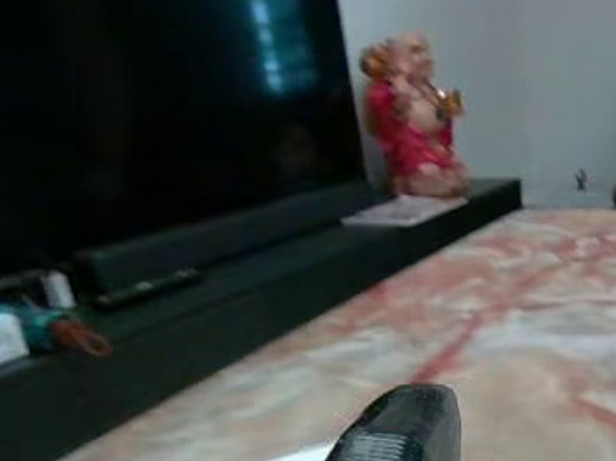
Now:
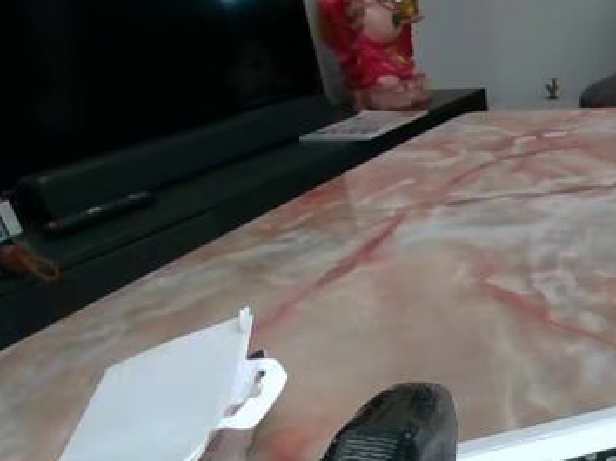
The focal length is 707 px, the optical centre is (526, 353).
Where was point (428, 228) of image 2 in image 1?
[509, 334]
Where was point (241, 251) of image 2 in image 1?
[318, 349]
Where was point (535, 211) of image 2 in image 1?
[615, 320]
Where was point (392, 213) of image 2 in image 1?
[466, 314]
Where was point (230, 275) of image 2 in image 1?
[311, 375]
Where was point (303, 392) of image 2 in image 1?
out of view
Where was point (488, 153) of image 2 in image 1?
[552, 255]
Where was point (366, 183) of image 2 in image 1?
[433, 280]
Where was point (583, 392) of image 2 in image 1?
out of view
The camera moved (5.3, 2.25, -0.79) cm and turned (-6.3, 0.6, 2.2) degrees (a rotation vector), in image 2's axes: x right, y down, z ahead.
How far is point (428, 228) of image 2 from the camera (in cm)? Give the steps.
In image 1: (509, 334)
Lens distortion: small
With the camera's turn undone = (509, 334) rotated by (6.3, -0.6, -2.2) degrees = (499, 256)
Parallax in x = 499 − 428 = 71 px
Pixels from centre = 499 − 526 = -27 px
Depth = (focal length × move right − pixels from centre × move ahead) ÷ parallax = (707 × 5.3 − (-27) × (-0.79)) ÷ 71 = (3747.1 − 21.33) ÷ 71 = 3725.77 ÷ 71 = 52.5 cm
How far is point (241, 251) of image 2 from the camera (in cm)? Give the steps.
In image 1: (318, 349)
Lens distortion: small
With the camera's turn undone = (318, 349) rotated by (6.3, -0.6, -2.2) degrees = (307, 279)
Parallax in x = 307 − 241 = 66 px
Pixels from centre = 307 − 526 = -219 px
Depth = (focal length × move right − pixels from centre × move ahead) ÷ parallax = (707 × 5.3 − (-219) × (-0.79)) ÷ 66 = (3747.1 − 173.01) ÷ 66 = 3574.09 ÷ 66 = 54.2 cm
